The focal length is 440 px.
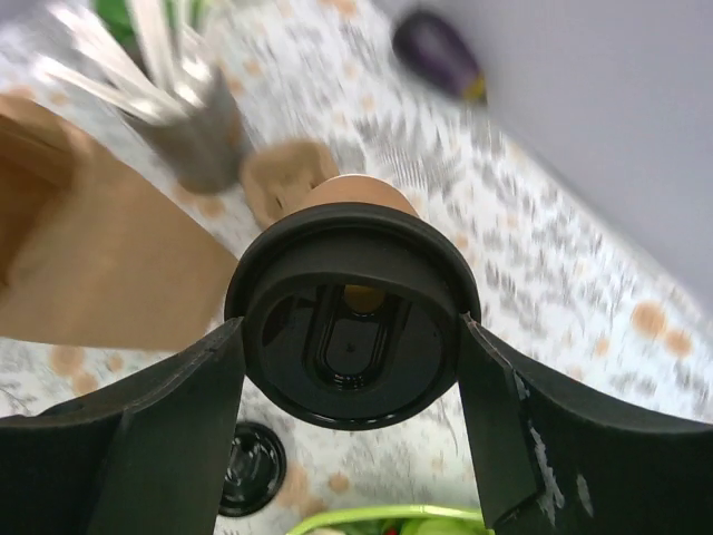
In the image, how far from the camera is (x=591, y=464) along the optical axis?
0.063m

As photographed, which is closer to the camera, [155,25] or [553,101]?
[155,25]

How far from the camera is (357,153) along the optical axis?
0.563 meters

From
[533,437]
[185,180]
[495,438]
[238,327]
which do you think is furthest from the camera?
[185,180]

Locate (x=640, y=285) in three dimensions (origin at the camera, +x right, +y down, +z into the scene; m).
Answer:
(0.338, 0.016, 0.518)

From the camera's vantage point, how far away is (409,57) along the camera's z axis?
0.552 m

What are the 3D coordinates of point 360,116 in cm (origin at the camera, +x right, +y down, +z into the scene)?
(0.5, -20.6, 57.7)

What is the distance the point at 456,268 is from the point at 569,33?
412 mm

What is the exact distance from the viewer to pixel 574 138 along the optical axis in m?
0.503

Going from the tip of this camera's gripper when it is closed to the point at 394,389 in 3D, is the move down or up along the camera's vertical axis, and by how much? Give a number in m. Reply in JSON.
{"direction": "down", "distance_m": 0.022}

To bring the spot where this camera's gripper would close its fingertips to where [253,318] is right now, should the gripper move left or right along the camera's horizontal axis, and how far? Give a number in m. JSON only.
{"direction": "left", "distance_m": 0.031}

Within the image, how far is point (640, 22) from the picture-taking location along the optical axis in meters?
0.372

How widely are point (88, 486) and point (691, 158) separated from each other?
0.513m

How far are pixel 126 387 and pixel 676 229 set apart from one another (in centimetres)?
54.8

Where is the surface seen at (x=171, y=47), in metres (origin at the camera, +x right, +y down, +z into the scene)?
(-0.183, -0.222, 0.427)

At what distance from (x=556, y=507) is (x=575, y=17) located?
47.7 centimetres

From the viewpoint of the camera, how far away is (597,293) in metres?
0.515

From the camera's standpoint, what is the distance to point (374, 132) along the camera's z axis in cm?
57.0

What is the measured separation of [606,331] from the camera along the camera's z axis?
1.652 ft

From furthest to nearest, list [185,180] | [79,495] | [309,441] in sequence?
1. [185,180]
2. [309,441]
3. [79,495]

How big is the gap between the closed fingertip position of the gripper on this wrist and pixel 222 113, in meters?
0.364

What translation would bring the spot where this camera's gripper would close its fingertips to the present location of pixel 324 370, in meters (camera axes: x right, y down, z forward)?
(-0.010, 0.015, 0.002)

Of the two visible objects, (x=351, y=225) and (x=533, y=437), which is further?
(x=351, y=225)

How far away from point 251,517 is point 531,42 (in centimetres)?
59.1

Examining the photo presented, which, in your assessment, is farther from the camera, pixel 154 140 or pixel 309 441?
pixel 309 441

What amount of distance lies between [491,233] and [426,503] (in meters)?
0.315

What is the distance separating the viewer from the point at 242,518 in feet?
1.496
